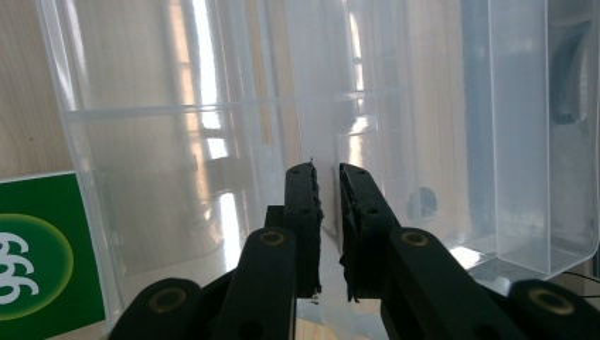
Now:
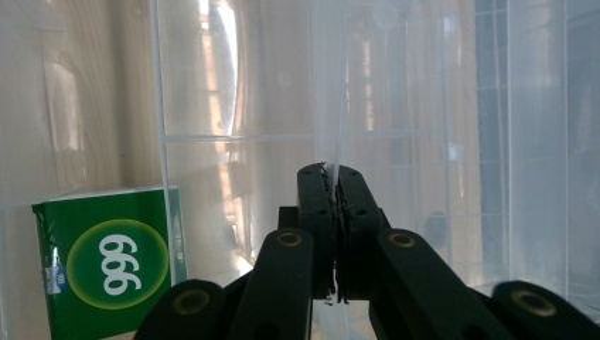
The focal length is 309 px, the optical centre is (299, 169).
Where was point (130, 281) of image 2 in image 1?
[24, 286]
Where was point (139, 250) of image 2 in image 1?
[31, 249]
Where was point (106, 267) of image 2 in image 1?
out of view
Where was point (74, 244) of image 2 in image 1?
out of view
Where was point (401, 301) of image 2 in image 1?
on the gripper
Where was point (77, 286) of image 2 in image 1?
out of view
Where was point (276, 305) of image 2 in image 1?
on the gripper
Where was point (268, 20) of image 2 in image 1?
out of view
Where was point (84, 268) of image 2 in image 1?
out of view
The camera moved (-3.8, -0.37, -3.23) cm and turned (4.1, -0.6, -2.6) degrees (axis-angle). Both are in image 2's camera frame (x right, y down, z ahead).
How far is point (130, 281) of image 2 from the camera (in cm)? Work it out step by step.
Same point in image 1: (24, 286)
Lens distortion: small
With the camera's turn undone = (24, 286) rotated by (-4.1, 0.6, 2.6) degrees = (16, 298)
Parallax in x = 16 - 130 = -114 px
Pixels from centre = 16 - 299 = -283 px
Depth = (focal length * move right - pixels from centre * move ahead) / parallax = (309 * (-3.8) - (-283) * (-3.23)) / (-114) = (-1174.2 - 914.09) / (-114) = -2088.29 / (-114) = 18.3 cm
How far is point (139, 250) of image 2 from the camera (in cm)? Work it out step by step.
Same point in image 1: (31, 249)
Lens distortion: small
With the camera's turn undone = (31, 249) rotated by (-4.1, 0.6, 2.6) degrees = (27, 260)
Parallax in x = 27 - 139 = -112 px
Pixels from centre = 27 - 299 = -272 px
Depth = (focal length * move right - pixels from centre * move ahead) / parallax = (309 * (-3.8) - (-272) * (-3.23)) / (-112) = (-1174.2 - 878.56) / (-112) = -2052.76 / (-112) = 18.3 cm
